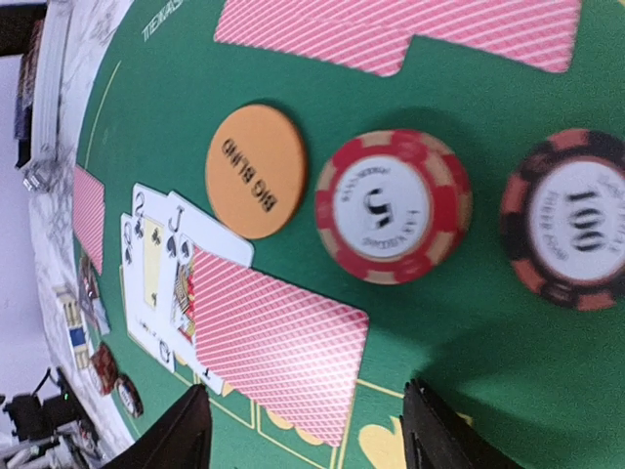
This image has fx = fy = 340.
[request] What is the depth value of the orange round button near (257,151)?
A) 39.0 cm B) 26.0 cm C) 17.3 cm D) 11.6 cm
[reply] D
[request] Left/right offset of the orange round button near (257,151) with respect to the end effector?
[reply] 1.7 cm left
